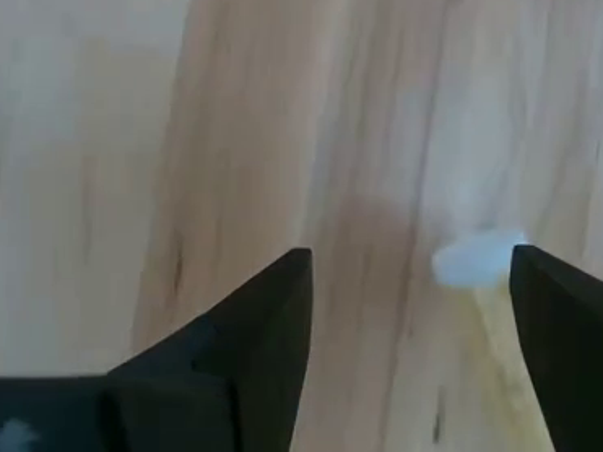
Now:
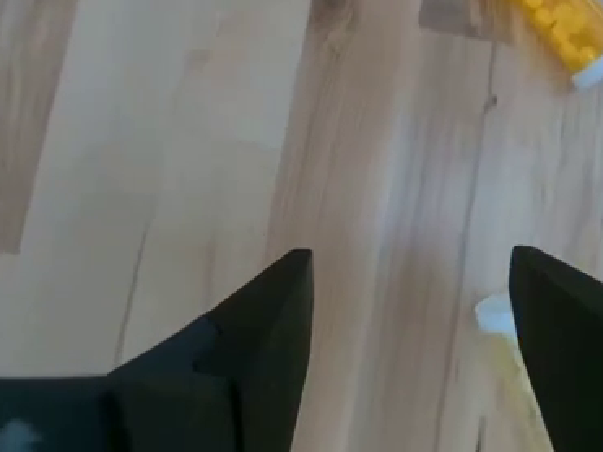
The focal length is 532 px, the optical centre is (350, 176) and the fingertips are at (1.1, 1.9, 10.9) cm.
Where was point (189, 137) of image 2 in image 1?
[54, 38]
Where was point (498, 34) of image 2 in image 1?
out of view
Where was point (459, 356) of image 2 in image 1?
[413, 315]
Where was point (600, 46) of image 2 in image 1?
out of view
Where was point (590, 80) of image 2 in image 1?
out of view
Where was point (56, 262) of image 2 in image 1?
out of view
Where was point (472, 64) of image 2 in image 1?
out of view
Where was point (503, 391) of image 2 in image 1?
[468, 357]
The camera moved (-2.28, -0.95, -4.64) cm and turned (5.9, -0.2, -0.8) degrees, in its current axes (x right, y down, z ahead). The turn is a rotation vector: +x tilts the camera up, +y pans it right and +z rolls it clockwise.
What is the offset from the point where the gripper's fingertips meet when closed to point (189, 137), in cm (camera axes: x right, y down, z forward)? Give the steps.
Same point in image 1: (54, 38)
Lens distortion: small
Without the rotation = (54, 38) rotated by (-5.9, 0.2, 0.8) degrees = (64, 91)
Shift in x = 64 - 189 = -125 px
Pixels from centre = 64 - 350 = -286 px
Depth = (focal length * move right - pixels from centre * move ahead) / shift = (532 * (-2.28) - (-286) * (-4.64)) / (-125) = (-1212.96 - 1327.04) / (-125) = -2540 / (-125) = 20.3 cm
Right of the camera = (x - centre x) * depth / focal length = (189 - 350) * 20.3 / 532 = -6.1 cm
Down from the camera = (y - centre y) * depth / focal length = (137 - 176) * 20.3 / 532 = -1.5 cm
Offset = (right, down, depth) - fingertips = (-6.1, -1.5, 20.3) - (1.1, 1.9, 10.9) = (-7.2, -3.4, 9.4) cm
Would the fingertips close on that exact spot? no
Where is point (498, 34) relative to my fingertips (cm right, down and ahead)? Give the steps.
Same point in image 1: out of view, so can't triangulate
Depth ~ 21.8 cm
Right of the camera = (x - centre x) * depth / focal length = (498 - 350) * 21.8 / 532 = 6.1 cm
Down from the camera = (y - centre y) * depth / focal length = (34 - 176) * 21.8 / 532 = -5.8 cm
Offset = (right, down, depth) - fingertips = (6.1, -5.8, 21.8) - (1.1, 1.9, 10.9) = (5.0, -7.7, 10.9) cm
Would the fingertips close on that exact spot? no
